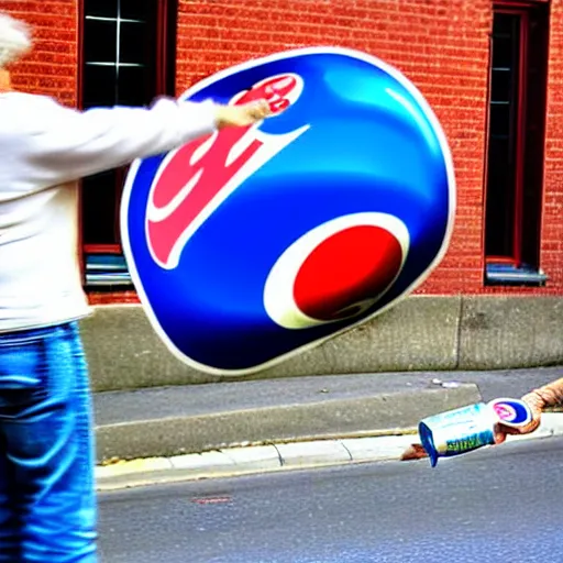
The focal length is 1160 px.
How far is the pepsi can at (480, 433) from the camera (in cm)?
307.2
